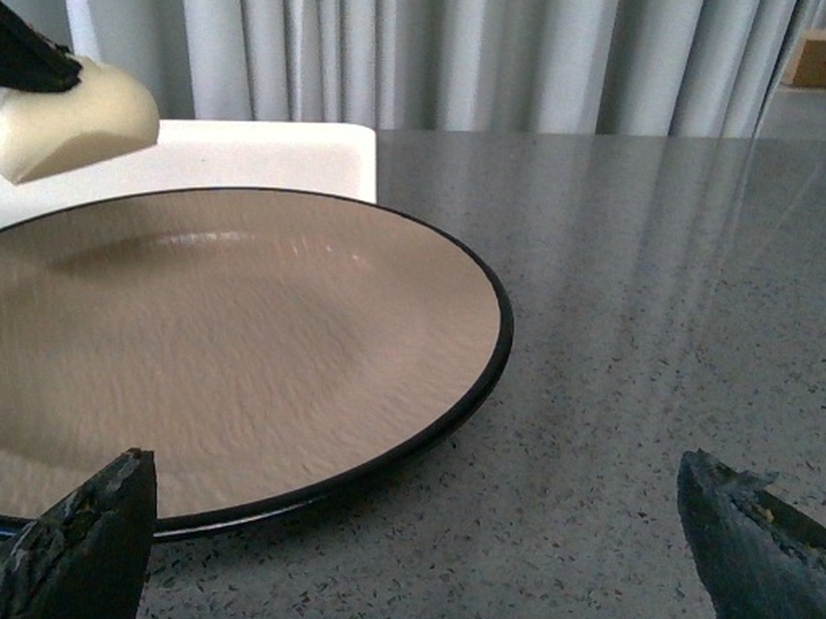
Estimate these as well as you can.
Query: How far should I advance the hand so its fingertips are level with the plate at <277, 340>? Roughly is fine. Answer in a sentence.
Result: Depth-wise, along the approach, the plate at <277, 340> lies in front of the fingers by 15 cm.
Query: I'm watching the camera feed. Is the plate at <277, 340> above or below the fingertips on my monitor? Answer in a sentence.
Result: In the photo, the plate at <277, 340> is above the fingertips.
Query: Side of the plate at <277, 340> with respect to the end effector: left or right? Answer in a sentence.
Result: From the hand's current position, the plate at <277, 340> is to the left.
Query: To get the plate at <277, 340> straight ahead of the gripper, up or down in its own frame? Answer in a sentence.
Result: In the gripper's frame, pointing straight at the plate at <277, 340> requires the gripper to move down.
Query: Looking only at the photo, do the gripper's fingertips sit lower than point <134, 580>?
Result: No.
